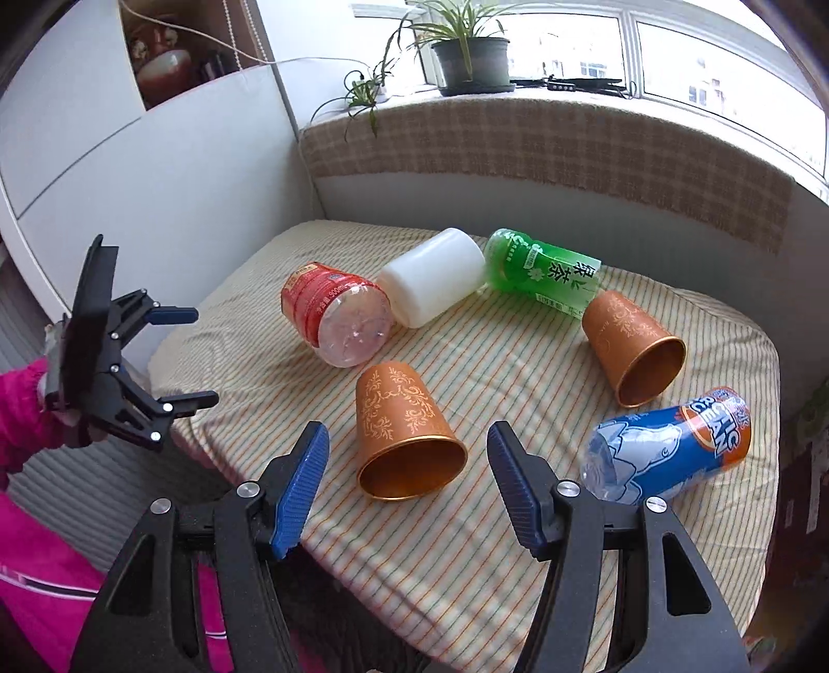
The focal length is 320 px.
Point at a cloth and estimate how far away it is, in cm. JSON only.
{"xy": [441, 566], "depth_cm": 17.2}
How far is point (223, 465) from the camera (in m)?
0.265
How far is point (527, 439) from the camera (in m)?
0.221
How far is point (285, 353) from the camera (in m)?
0.345
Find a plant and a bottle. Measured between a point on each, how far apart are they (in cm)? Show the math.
Plant: pixel (361, 97), depth ~ 43.1 cm
Bottle: pixel (335, 309), depth ~ 25.8 cm
Difference in the image plane ~ 40.6 cm
Depth difference = 43.1 - 25.8 = 17.3 cm
Straight-line distance = sqrt(difference in the image plane**2 + depth difference**2) = sqrt(40.6**2 + 17.3**2) = 44.1 cm
